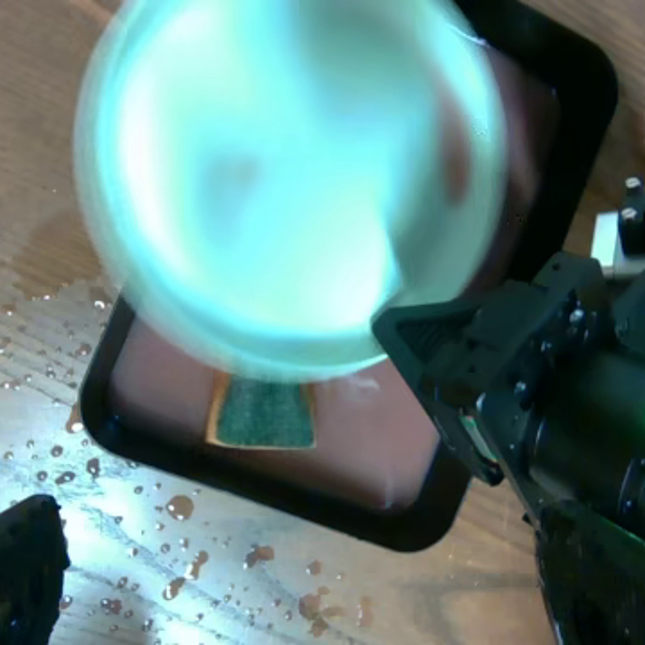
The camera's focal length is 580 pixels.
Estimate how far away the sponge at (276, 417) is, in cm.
29.0
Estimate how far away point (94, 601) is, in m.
0.29
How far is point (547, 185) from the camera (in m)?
0.33
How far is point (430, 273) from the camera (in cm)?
29.5
